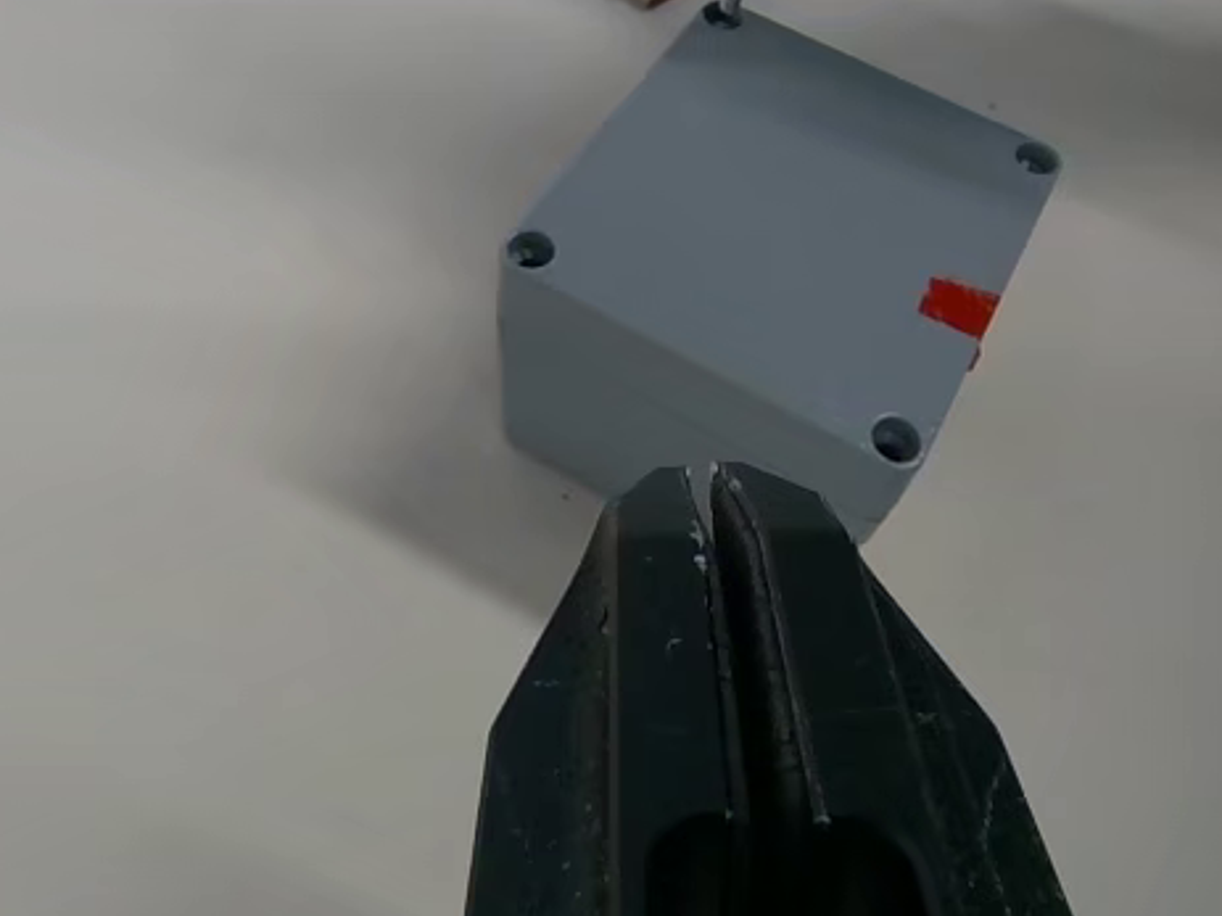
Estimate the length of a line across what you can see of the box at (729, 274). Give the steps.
Physical size ≈ 6.9 cm
Edges: (546, 190), (960, 382)
Size in pixels = √((960 − 546)² + (382 − 190)²) = 456 px
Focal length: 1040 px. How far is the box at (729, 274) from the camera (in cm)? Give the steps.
Distance from the camera = focal length × physical size / size in pixels = 1040 × 6.9 / 456 = 15.7 cm
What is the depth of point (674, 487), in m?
0.086
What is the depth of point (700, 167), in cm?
16.9
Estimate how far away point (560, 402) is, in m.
0.178
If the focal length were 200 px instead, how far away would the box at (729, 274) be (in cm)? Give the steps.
Distance from the camera = focal length × physical size / size in pixels = 200 × 6.9 / 456 = 3.0 cm
